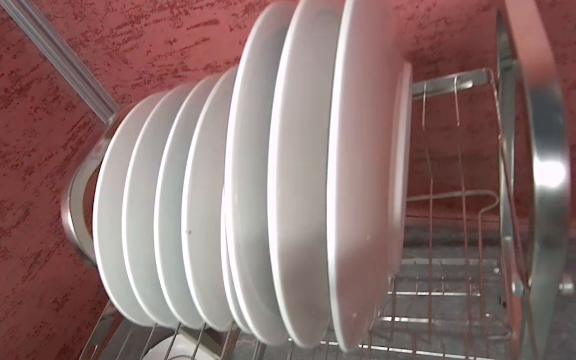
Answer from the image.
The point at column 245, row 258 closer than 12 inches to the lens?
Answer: yes
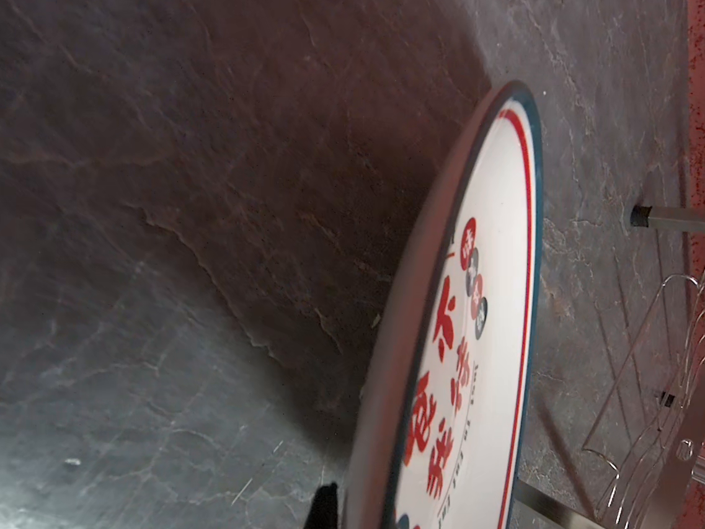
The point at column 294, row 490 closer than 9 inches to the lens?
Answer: yes
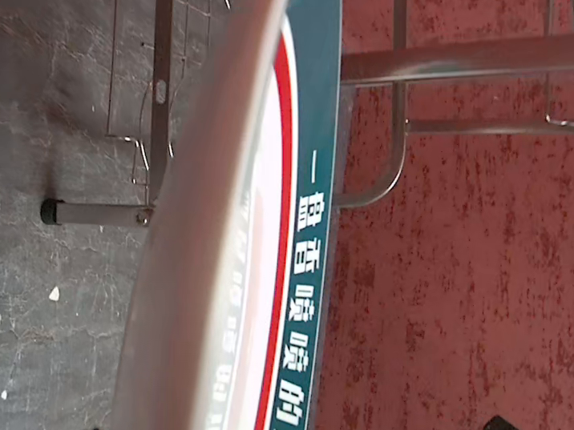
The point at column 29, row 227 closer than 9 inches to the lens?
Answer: no
